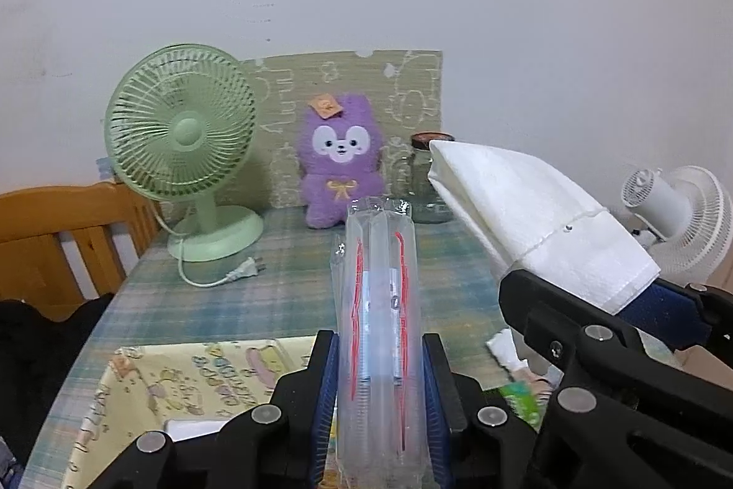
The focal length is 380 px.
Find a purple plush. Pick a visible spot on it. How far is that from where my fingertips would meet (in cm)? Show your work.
Where the fingertips would meet: at (373, 343), depth: about 13.1 cm
Purple plush: at (340, 146), depth: about 59.8 cm
Ahead = object depth - fingertip depth = 59.8 - 13.1 = 46.7 cm
Right of the fingertips: about -5.3 cm
Down from the fingertips: about -19.0 cm
Straight-line distance = sqrt(ahead^2 + right^2 + down^2) = sqrt(46.7^2 + (-5.3)^2 + (-19.0)^2) = 50.7 cm
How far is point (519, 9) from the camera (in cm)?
58.6
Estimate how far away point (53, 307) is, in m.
0.722
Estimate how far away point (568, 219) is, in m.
0.115
